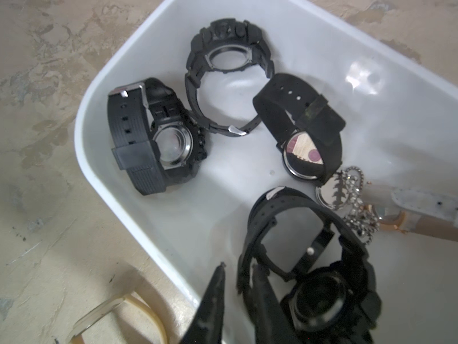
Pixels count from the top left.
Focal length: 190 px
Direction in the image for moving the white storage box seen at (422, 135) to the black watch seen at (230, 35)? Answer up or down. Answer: up
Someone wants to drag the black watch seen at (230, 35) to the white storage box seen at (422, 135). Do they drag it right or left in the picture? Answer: right
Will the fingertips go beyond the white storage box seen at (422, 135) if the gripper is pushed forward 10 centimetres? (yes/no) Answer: Yes.
